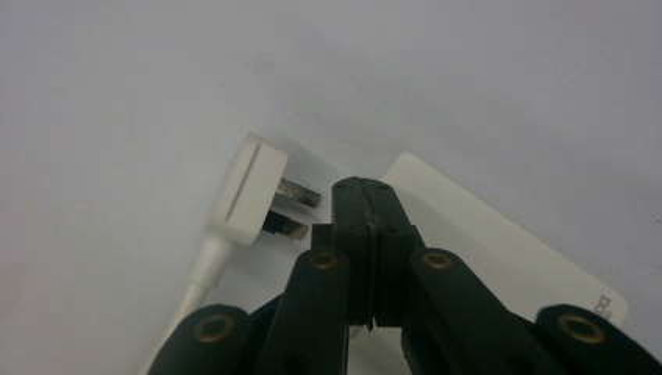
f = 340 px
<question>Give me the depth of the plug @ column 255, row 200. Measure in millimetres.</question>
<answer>107 mm, roughly.</answer>
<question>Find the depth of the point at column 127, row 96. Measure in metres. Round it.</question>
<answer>0.16 m or so.</answer>
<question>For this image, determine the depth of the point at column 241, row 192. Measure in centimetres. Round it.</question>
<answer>That's 11 cm.</answer>
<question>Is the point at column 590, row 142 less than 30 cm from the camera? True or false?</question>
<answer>true</answer>
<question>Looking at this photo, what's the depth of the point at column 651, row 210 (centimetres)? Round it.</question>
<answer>It's about 13 cm away.</answer>
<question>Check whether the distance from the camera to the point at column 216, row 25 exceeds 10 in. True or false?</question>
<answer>false</answer>
